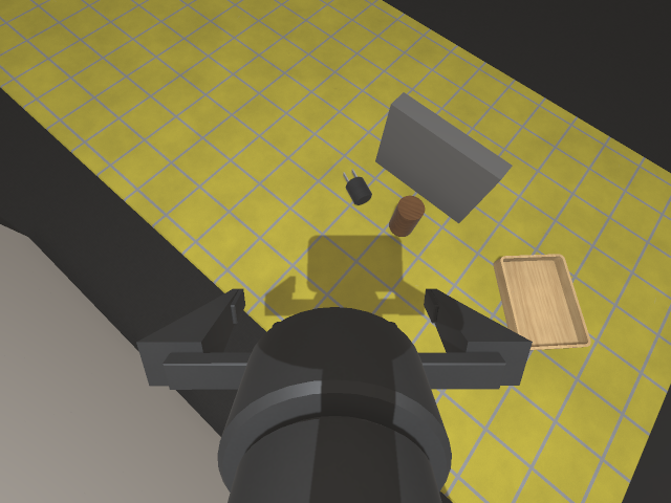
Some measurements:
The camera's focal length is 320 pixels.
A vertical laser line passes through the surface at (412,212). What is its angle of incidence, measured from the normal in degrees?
0°
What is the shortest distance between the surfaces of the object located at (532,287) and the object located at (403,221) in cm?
10.8 cm
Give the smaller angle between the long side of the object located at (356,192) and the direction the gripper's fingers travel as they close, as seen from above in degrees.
64°
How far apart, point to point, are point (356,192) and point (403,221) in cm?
7.1 cm
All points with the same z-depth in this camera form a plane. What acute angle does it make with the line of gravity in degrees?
70°
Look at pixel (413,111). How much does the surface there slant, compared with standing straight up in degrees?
89°
